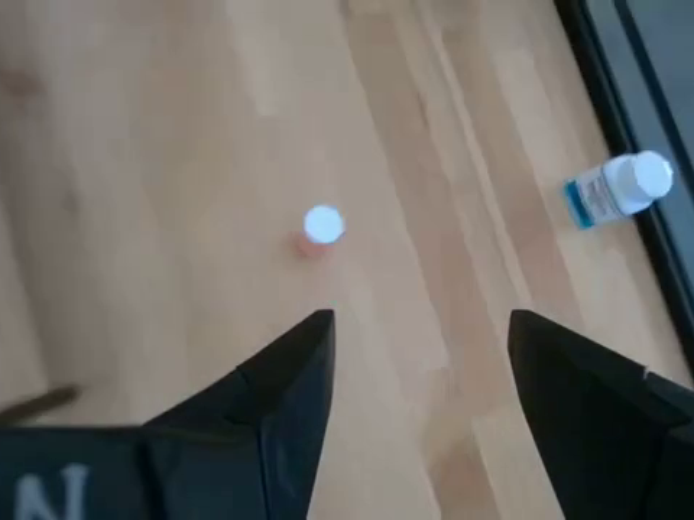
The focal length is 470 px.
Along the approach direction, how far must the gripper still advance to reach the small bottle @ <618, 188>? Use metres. 0.291
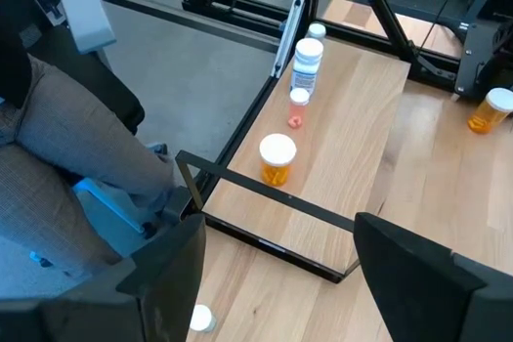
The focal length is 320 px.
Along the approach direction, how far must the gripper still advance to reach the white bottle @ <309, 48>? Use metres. 0.389
